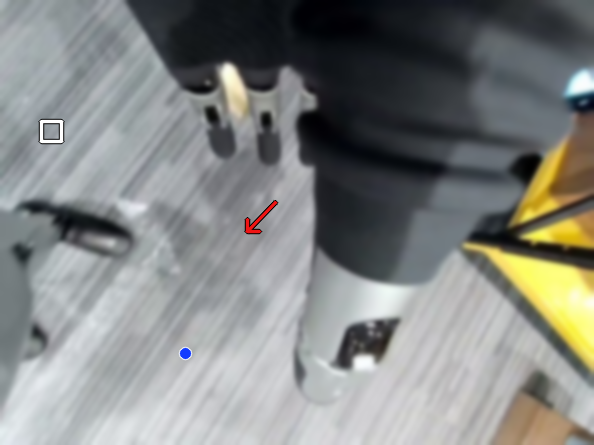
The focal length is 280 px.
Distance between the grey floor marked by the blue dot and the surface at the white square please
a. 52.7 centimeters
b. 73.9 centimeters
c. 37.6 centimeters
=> a
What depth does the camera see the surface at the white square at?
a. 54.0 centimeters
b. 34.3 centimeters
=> a
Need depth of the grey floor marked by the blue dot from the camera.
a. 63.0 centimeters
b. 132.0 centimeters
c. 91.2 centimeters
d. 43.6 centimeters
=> a
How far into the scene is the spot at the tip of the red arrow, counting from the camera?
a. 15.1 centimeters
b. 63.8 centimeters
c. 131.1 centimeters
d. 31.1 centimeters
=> b
